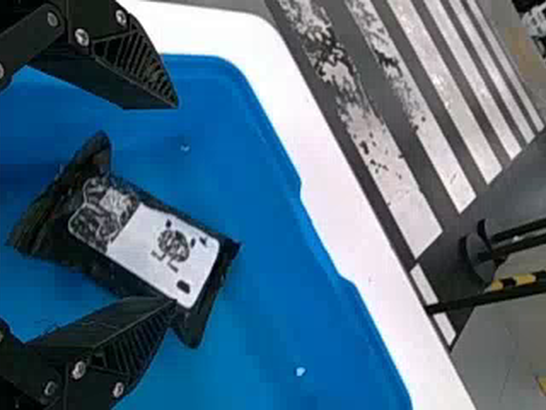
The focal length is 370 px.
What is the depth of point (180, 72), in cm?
25.9
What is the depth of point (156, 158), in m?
0.298
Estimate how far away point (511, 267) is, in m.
2.361
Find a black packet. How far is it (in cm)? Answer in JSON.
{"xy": [79, 226], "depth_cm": 20.9}
